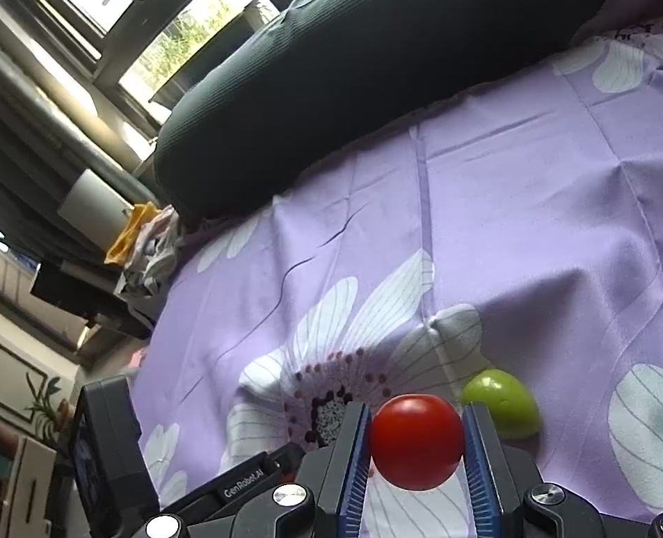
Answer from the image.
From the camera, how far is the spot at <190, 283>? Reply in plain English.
The depth is 25.0 inches.
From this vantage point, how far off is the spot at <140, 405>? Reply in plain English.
Roughly 21.0 inches.
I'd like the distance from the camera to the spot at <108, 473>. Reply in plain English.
Its depth is about 6.4 inches.
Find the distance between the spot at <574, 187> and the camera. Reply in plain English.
10.4 inches from the camera.
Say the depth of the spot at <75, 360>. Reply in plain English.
That's 87.3 inches.
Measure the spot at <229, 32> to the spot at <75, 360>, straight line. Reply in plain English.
Somewhere around 79.6 inches.
